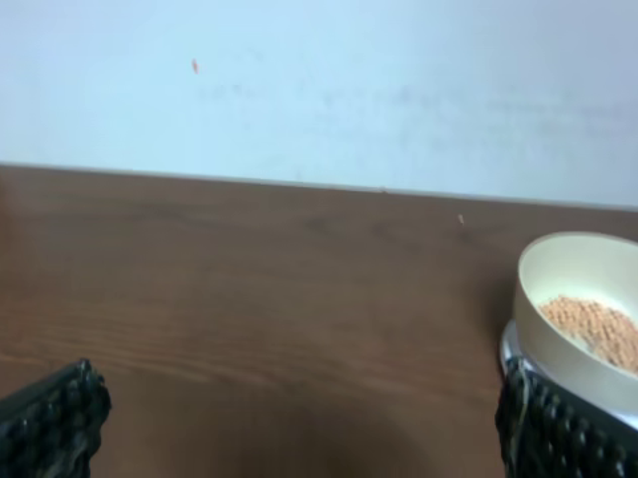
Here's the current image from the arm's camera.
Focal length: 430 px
the bowl seen at (600,267) fingertip range	41.1 centimetres.
